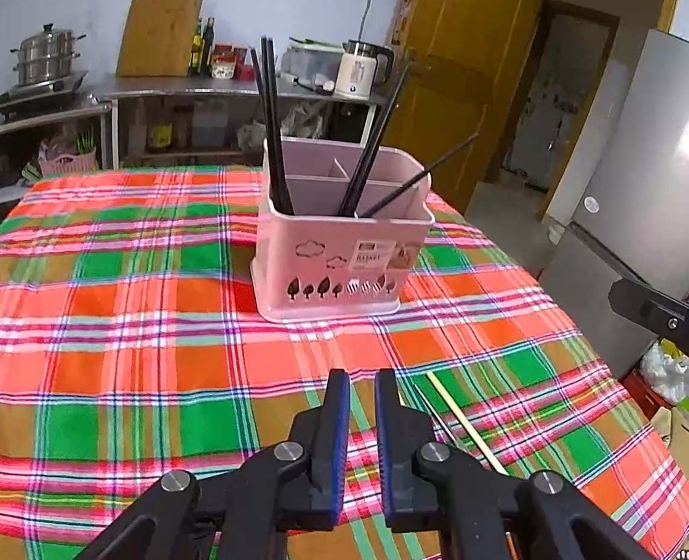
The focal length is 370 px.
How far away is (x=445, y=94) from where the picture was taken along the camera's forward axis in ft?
5.255

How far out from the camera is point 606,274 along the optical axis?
95.2 centimetres

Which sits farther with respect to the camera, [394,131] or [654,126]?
[394,131]

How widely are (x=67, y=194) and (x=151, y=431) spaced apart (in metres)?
0.431

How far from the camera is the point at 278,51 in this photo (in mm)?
1458

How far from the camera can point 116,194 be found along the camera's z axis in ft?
1.475

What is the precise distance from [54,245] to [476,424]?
0.482 meters

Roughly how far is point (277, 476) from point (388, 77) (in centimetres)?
154.4

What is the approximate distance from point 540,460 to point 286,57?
172.4cm

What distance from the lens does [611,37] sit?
1844 millimetres

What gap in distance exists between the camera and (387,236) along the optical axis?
0.310 m

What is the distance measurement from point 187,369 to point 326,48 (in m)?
1.485

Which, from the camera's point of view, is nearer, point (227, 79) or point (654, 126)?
point (654, 126)

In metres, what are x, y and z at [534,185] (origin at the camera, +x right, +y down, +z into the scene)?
(2.086, -1.055, 3.568)

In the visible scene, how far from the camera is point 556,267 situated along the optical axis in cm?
113.3

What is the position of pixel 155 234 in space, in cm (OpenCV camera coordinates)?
(-21.7, -5.2, 38.0)

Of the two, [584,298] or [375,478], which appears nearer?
[375,478]

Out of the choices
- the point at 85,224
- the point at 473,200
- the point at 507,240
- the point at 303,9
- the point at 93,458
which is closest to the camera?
the point at 93,458

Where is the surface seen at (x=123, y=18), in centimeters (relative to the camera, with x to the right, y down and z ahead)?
(-94.7, -109.1, 103.4)

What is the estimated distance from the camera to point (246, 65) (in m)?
1.378

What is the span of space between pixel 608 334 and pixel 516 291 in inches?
33.08

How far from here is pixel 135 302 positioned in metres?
0.300

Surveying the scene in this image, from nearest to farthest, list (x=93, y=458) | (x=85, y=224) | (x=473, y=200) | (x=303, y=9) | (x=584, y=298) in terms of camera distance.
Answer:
(x=93, y=458)
(x=85, y=224)
(x=584, y=298)
(x=303, y=9)
(x=473, y=200)
